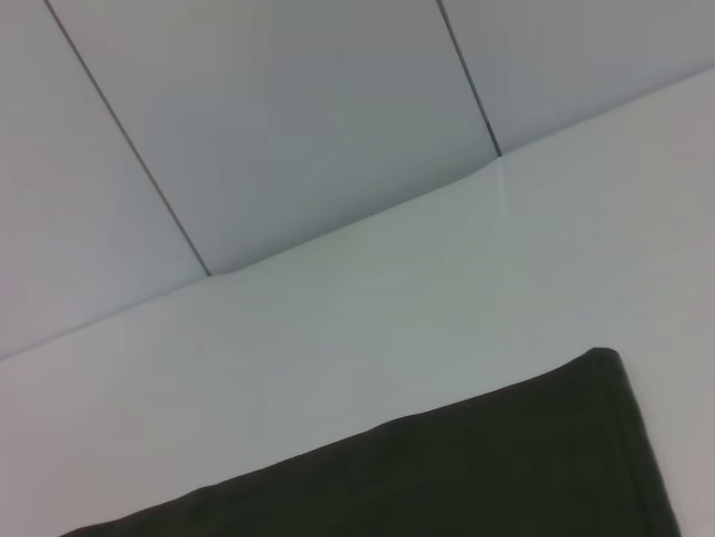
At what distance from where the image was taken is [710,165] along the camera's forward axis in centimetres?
59.0

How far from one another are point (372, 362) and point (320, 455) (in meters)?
0.099

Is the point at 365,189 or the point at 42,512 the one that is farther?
the point at 365,189

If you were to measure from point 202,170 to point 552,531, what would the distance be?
667 mm

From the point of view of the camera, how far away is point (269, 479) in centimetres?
48.4

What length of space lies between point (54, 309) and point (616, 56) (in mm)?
759

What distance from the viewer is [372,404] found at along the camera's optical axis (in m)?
0.508

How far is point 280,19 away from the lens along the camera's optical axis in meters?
0.810

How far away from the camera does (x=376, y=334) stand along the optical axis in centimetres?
60.0

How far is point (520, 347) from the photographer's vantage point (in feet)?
1.595

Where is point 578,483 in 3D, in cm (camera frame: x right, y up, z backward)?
(10.2, -10.0, -35.6)

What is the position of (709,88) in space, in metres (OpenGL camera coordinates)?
(0.333, 0.170, -0.734)

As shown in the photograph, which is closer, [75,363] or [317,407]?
[317,407]

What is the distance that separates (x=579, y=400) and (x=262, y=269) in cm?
54.8

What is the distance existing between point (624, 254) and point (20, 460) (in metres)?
0.566

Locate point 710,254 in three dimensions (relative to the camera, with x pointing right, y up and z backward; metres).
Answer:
(0.220, 0.009, -0.481)

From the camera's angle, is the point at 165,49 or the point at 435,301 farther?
the point at 165,49

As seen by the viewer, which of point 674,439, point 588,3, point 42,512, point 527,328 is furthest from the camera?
point 588,3

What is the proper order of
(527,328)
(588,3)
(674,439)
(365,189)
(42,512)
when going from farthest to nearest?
(365,189) → (588,3) → (42,512) → (527,328) → (674,439)

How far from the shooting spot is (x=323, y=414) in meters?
0.527

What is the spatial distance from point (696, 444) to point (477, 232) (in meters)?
0.362

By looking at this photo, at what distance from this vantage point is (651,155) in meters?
0.661

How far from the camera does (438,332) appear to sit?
1.819 ft
